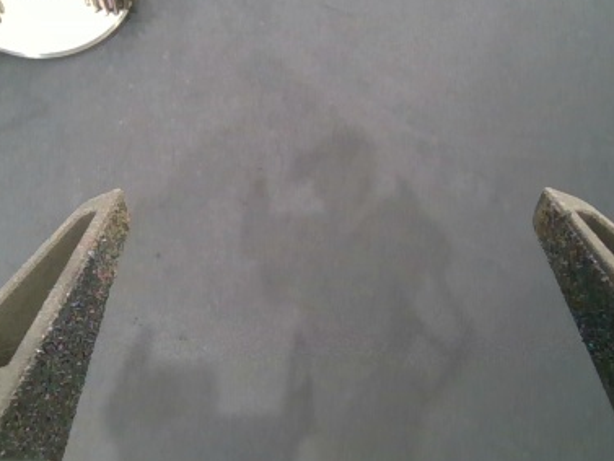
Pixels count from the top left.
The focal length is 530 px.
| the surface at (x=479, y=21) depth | 45.3 cm |
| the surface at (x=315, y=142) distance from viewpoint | 39.9 cm |
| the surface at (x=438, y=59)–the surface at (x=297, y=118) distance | 13.3 cm |
